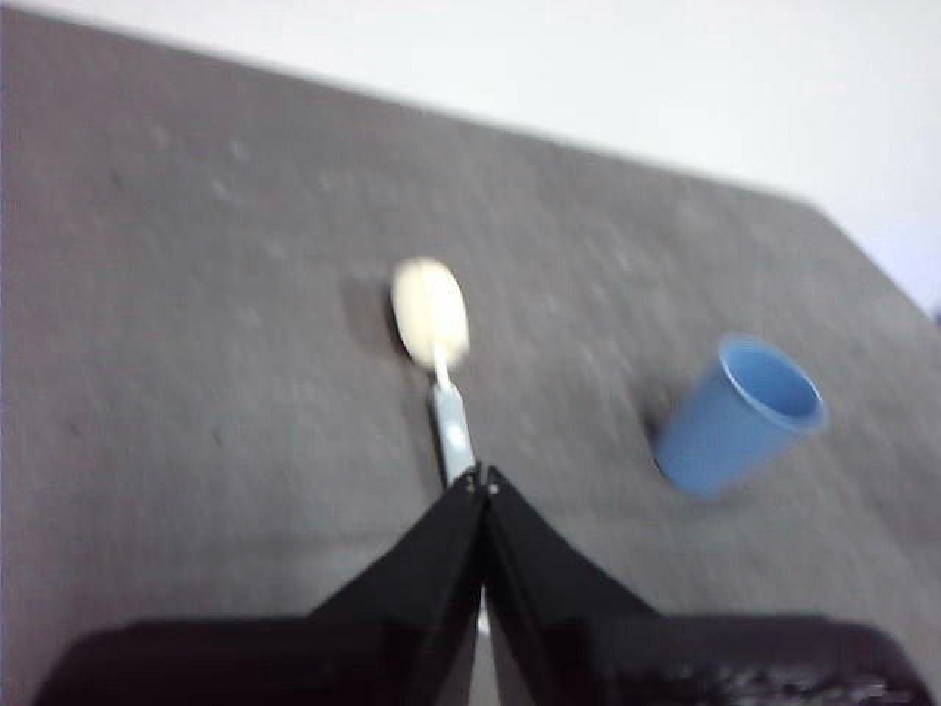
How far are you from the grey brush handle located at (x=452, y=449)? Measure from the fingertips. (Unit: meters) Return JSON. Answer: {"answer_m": 0.300}
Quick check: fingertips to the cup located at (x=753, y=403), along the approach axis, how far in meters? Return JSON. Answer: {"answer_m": 0.288}
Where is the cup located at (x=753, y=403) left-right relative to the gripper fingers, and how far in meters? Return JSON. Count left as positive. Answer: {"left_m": -0.180}
